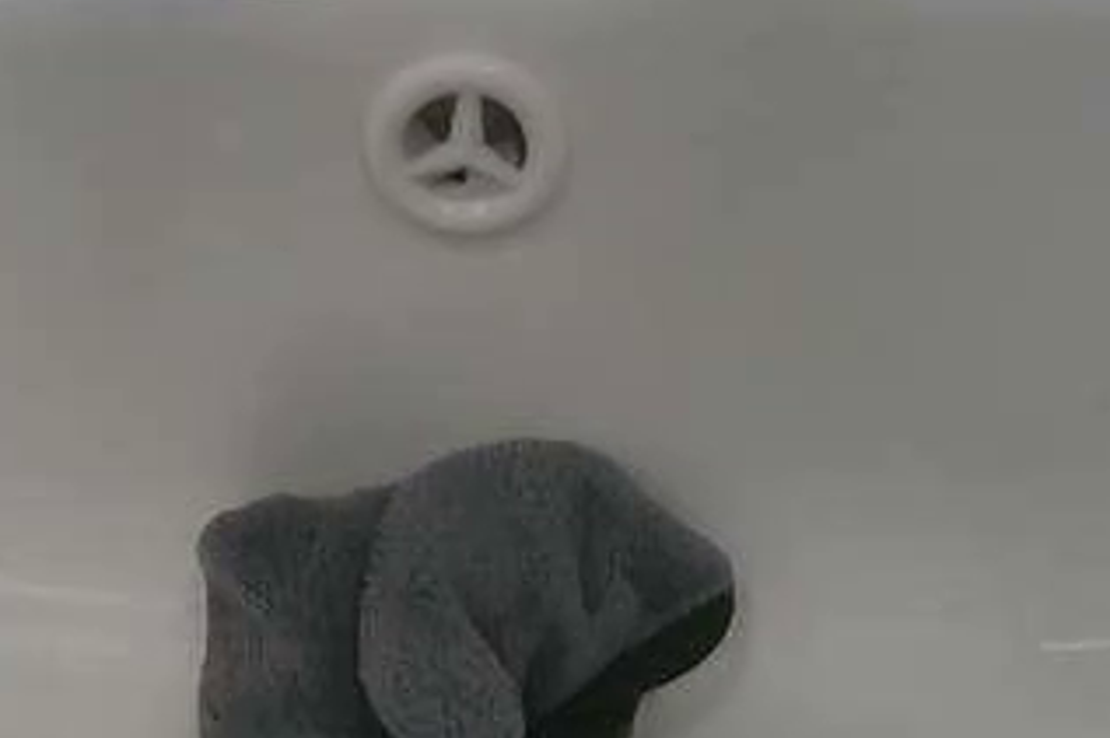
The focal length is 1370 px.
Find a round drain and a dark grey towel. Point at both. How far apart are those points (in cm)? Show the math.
Round drain: at (460, 134), depth: about 19.5 cm
Dark grey towel: at (446, 641), depth: about 18.6 cm
Gap in the image plane: about 7.2 cm
Depth gap = 19.5 - 18.6 = 0.9 cm
Total distance = sqrt(gap in the image plane^2 + depth gap^2) = sqrt(7.2^2 + 0.9^2) = 7.3 cm
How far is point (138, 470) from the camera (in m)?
0.236
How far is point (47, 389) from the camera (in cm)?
22.9
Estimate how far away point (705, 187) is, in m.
0.197
